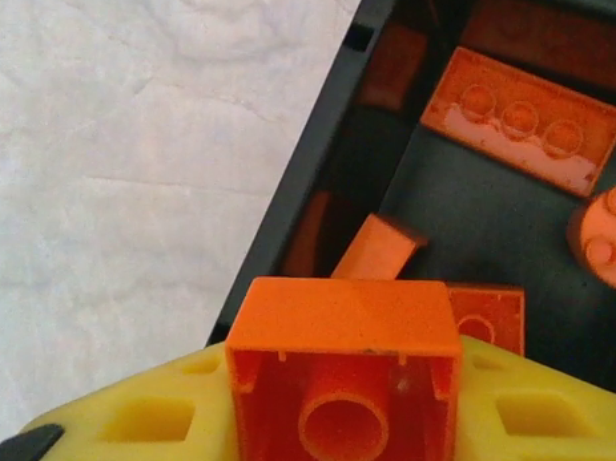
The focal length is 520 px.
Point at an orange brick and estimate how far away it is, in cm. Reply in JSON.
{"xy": [342, 348], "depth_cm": 6.6}
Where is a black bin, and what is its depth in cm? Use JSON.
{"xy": [315, 182], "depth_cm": 14.1}
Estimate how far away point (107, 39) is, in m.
0.268
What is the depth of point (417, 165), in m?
0.208
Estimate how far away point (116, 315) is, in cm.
24.8
